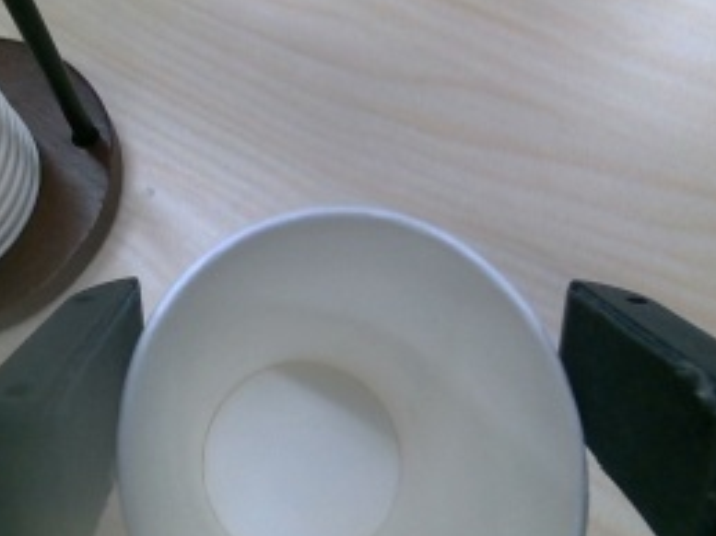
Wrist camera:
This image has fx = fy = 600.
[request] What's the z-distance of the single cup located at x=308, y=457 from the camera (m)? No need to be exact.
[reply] 0.14m
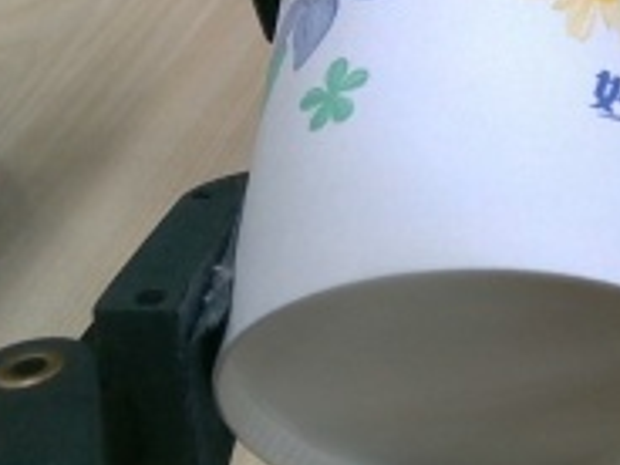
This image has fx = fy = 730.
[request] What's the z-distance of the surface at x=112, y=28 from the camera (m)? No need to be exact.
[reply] 0.30m
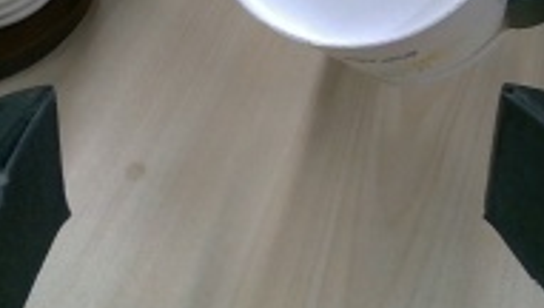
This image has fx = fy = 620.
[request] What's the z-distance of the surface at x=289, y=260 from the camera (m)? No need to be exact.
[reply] 0.19m
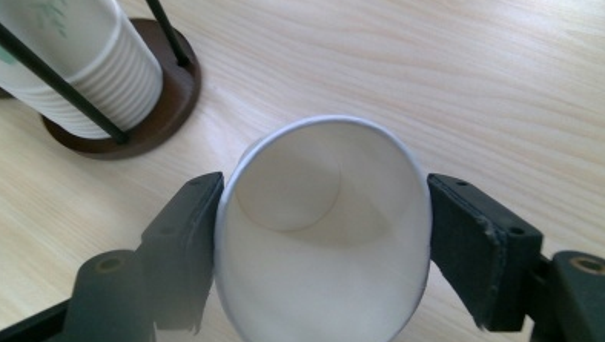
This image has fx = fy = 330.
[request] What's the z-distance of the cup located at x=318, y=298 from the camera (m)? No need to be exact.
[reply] 0.11m
